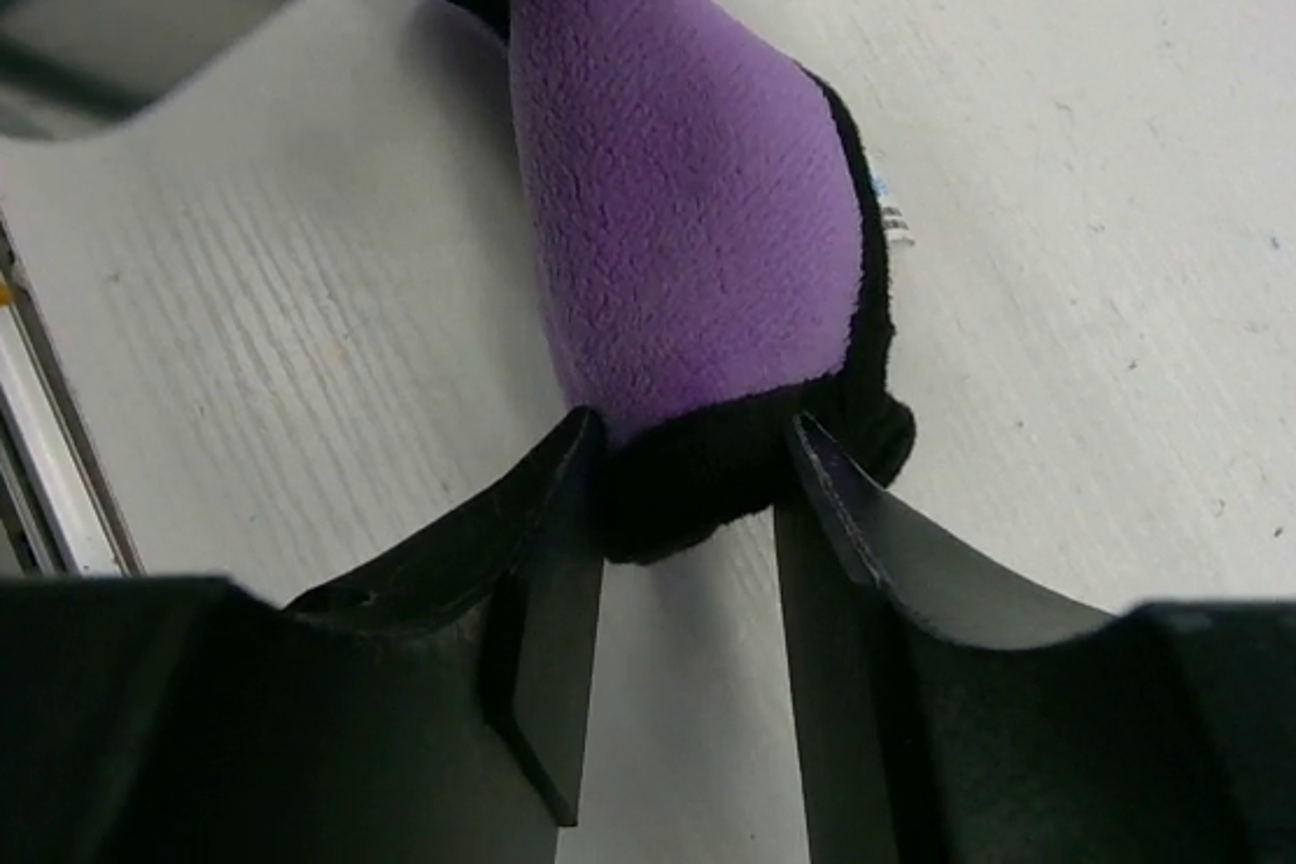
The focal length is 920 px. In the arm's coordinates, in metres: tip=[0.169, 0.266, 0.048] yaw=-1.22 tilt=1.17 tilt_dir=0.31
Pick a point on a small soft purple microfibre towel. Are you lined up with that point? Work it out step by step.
Small soft purple microfibre towel: pixel (681, 152)
Spot straight below the gripper: (688, 429)
Gap right in the image ≈ -0.003 m
Gap up in the image ≈ 0.036 m
Image right, in the arm's axes = (cos(yaw), sin(yaw)) = (cos(-1.22), sin(-1.22)) = (0.344, -0.939)
Image up, in the arm's axes = (-sin(yaw), cos(yaw)) = (0.939, 0.344)
Move = gap right · image right + gap up · image up = -0.003 · (0.344, -0.939) + 0.036 · (0.939, 0.344) = (0.033, 0.015) m
Goal = tip + move = (0.169, 0.266) + (0.033, 0.015) = (0.202, 0.281) m
Length of the move = √(0.033² + 0.015²) = 0.036 m
Lined up (within 0.02 m)? 0.036 ≥ 0.02, so no
